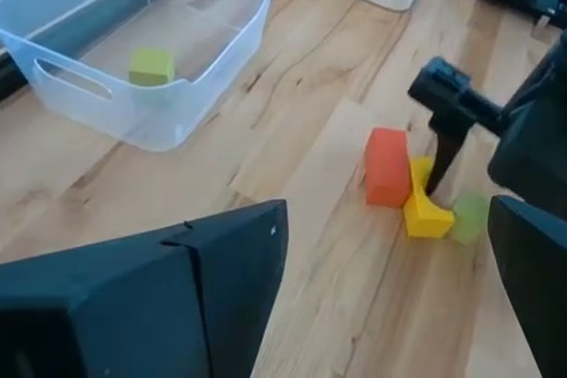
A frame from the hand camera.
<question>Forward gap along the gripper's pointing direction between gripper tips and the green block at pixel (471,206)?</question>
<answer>Roughly 246 mm.</answer>
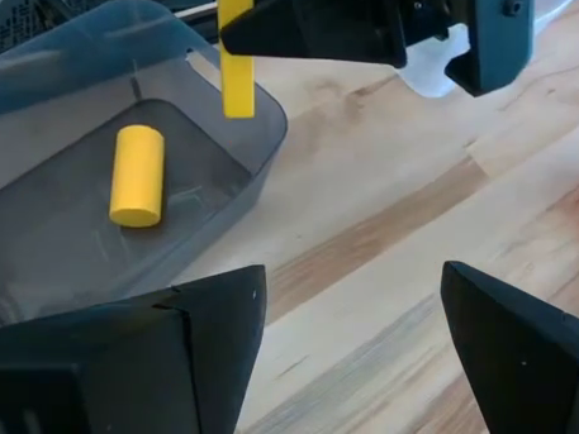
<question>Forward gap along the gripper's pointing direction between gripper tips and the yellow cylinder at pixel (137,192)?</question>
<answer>Roughly 146 mm.</answer>
